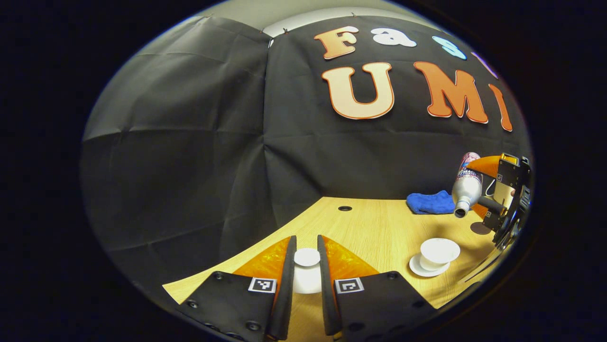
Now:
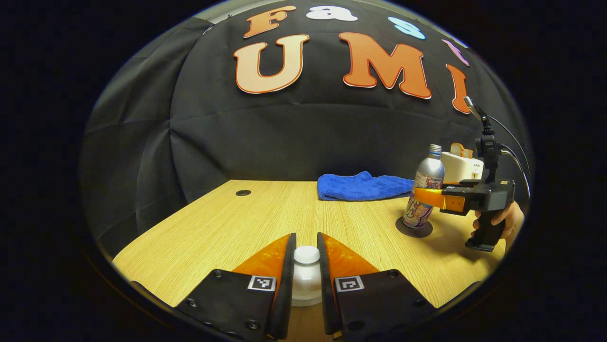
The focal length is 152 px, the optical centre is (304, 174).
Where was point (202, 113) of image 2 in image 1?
[299, 132]
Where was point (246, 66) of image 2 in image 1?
[340, 90]
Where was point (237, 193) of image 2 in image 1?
[339, 208]
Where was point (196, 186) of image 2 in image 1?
[288, 200]
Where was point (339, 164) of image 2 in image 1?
[424, 185]
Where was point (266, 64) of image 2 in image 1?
[359, 91]
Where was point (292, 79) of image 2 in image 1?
[387, 108]
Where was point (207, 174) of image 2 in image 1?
[302, 190]
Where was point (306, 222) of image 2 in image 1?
[412, 231]
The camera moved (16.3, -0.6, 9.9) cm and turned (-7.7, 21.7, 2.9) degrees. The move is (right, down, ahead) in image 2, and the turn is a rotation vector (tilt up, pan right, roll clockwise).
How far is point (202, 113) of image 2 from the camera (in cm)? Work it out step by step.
In image 1: (299, 132)
Lens distortion: too large to triangulate
Estimated depth: about 50.7 cm
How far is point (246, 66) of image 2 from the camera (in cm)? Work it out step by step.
In image 1: (340, 90)
Lens distortion: too large to triangulate
Estimated depth: about 44.5 cm
